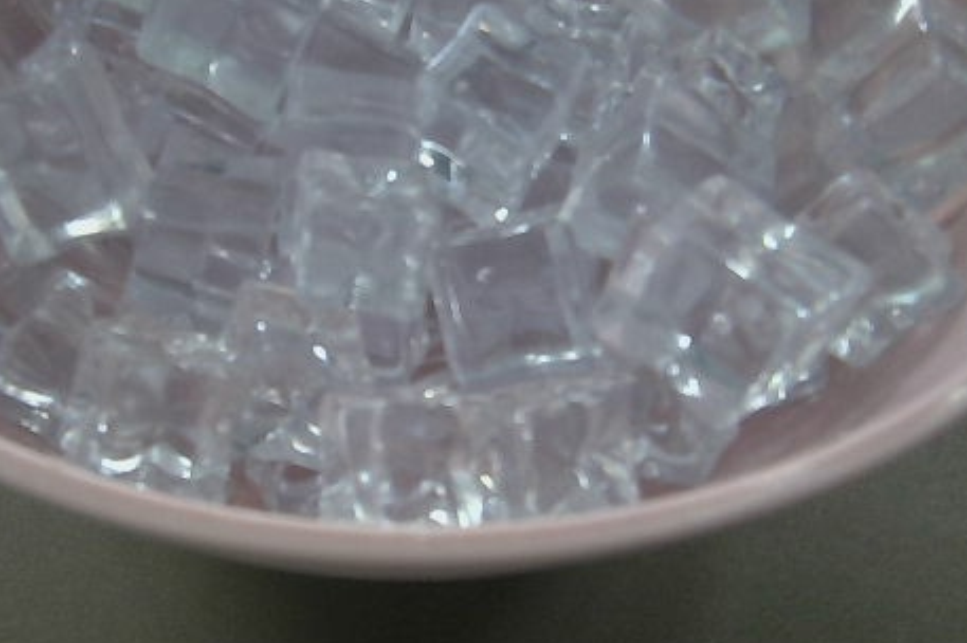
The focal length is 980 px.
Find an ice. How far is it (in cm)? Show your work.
Pixel: (56, 159)
Opposite edges: (13, 86), (96, 233)
Span in pixels = √((96 - 13)² + (233 - 86)²) = 169 px
Real span ≈ 2.7 cm
Distance from the camera = focal length · real span / span in pixels = 980 · 2.7 / 169 = 15.7 cm
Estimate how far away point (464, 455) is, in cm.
13.0
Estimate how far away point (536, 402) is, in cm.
13.0
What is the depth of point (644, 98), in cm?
15.5
